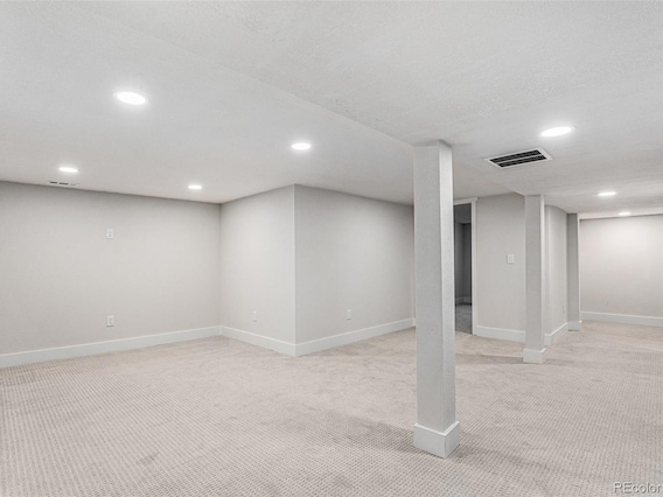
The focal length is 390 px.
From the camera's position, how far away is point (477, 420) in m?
3.20

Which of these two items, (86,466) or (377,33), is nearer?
(377,33)

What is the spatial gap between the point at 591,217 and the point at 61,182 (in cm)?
923

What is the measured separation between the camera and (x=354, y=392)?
384cm

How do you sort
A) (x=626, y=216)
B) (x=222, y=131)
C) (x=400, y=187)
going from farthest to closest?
(x=626, y=216) > (x=400, y=187) > (x=222, y=131)

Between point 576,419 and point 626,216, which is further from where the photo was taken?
point 626,216

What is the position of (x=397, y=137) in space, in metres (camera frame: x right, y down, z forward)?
(0.45, -0.76, 2.70)

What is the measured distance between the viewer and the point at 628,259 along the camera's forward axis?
798 centimetres

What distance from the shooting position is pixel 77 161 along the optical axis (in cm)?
383

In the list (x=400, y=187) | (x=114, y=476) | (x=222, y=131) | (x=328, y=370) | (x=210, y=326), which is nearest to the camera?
(x=114, y=476)

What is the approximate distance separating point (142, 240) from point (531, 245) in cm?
549

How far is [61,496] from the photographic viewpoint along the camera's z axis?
83.7 inches

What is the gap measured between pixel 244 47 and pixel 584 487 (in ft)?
9.51

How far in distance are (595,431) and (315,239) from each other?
3679 millimetres

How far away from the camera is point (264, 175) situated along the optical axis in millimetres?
4618

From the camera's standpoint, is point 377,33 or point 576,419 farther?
point 576,419

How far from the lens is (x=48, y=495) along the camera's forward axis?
6.99ft

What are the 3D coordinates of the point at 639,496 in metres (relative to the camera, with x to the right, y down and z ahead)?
(1.68, 1.36, 2.21)

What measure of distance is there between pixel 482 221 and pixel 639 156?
3382mm

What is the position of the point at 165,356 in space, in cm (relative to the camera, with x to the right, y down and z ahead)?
(-227, 147, 523)

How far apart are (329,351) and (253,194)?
2591 millimetres

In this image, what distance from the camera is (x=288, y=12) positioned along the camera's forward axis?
1.32 metres

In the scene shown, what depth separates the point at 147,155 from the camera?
12.0 ft
